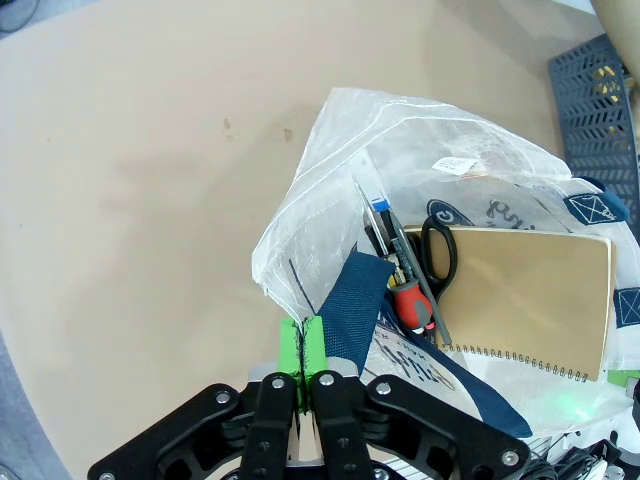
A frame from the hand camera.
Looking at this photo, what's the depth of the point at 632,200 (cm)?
29.0 cm
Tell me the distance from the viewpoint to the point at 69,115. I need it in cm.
28.7 cm
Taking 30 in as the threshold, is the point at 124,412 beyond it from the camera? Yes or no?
no
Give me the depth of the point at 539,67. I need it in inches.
14.7 in
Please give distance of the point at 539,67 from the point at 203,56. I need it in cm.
40.8 cm
